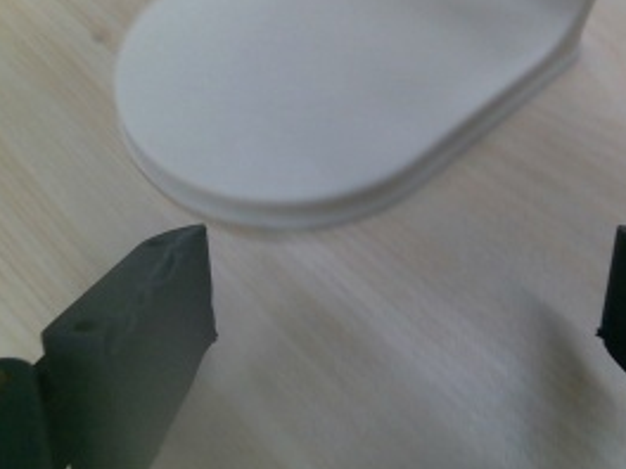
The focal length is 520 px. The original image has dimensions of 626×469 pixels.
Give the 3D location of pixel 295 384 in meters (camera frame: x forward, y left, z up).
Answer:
(0.113, 0.004, -0.032)

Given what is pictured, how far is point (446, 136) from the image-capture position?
0.429 feet

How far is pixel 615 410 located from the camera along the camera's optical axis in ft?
0.341

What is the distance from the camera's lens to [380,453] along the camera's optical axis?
0.344ft

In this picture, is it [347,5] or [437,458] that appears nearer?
[437,458]

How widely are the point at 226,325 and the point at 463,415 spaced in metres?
0.056

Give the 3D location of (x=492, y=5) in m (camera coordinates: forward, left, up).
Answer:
(0.148, -0.054, 0.069)

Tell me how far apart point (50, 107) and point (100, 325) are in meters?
0.118

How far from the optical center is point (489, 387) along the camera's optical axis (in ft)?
0.357

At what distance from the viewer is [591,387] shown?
10.6cm

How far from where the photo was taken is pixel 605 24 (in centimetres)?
15.8

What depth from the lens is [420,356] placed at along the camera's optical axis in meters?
0.113

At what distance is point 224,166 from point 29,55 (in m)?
0.089

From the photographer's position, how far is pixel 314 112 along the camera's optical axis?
137 millimetres

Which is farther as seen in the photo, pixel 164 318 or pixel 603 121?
pixel 603 121

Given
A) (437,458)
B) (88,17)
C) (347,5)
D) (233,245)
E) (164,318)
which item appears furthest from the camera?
(88,17)

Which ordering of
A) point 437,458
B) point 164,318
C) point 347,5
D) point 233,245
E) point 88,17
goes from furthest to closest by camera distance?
point 88,17
point 347,5
point 233,245
point 437,458
point 164,318

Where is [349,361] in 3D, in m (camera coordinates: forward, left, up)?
(0.114, -0.008, -0.028)

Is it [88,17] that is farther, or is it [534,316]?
[88,17]

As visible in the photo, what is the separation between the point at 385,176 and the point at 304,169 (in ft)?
0.066

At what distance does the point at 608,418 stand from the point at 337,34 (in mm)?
121

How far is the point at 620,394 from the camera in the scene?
105 mm

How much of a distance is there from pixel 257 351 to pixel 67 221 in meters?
0.062
